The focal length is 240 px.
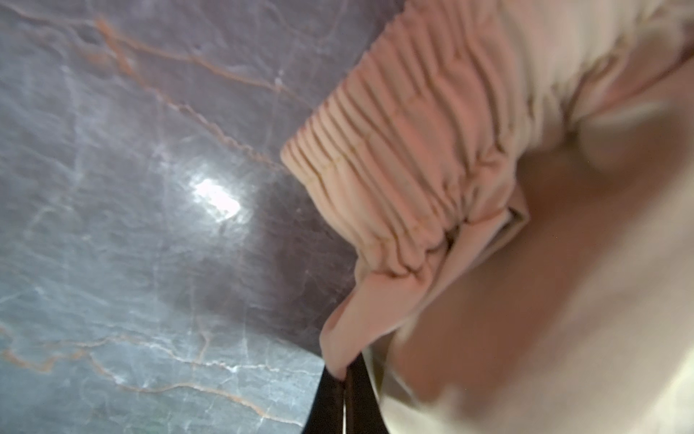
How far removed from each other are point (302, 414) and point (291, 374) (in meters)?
0.026

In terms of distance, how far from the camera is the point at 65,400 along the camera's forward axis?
0.091m

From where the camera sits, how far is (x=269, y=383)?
0.099 metres

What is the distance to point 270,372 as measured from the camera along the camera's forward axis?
0.097 meters

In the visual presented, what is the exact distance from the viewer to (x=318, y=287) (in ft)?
0.274

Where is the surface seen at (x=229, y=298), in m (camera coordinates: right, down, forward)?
(-0.038, 0.026, 0.081)

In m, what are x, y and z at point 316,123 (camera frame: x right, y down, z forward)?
(-0.007, -0.021, 0.061)

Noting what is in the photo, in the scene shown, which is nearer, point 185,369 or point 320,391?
point 320,391

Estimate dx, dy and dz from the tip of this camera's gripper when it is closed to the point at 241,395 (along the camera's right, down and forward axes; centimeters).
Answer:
(-4.2, 1.8, 0.6)

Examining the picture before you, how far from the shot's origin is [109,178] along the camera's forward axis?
0.063m

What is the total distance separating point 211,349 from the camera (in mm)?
89

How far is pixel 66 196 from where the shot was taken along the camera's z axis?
0.210ft

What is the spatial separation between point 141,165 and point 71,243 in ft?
0.104

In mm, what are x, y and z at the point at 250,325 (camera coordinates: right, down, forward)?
(-33, 36, 87)

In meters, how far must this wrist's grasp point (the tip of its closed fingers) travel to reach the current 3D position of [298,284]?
0.035

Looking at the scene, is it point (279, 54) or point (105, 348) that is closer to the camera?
point (279, 54)

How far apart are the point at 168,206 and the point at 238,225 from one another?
0.019m

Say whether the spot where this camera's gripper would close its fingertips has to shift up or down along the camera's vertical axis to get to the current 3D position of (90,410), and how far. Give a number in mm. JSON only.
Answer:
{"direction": "down", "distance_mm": 19}

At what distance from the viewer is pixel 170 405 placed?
9.8 centimetres

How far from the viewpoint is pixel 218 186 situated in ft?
0.220

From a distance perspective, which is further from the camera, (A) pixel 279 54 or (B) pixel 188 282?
(B) pixel 188 282

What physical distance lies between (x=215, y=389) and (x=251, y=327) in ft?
0.113

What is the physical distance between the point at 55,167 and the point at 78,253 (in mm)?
24

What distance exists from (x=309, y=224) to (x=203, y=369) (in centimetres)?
7.0
